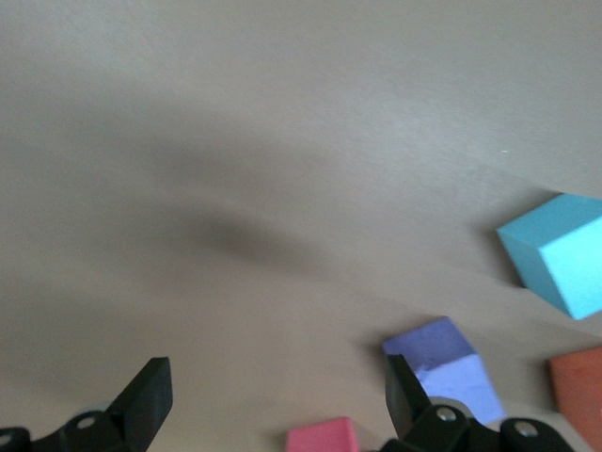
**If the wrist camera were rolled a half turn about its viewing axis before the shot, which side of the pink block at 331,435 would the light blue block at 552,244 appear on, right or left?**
left

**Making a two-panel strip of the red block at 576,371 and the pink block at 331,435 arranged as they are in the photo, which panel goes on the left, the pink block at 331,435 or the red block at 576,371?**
the pink block

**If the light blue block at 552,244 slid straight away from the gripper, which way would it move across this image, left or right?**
right

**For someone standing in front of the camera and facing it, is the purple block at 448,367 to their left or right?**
left

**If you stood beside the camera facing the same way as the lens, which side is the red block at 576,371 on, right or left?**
right

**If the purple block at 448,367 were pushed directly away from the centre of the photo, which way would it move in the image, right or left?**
right

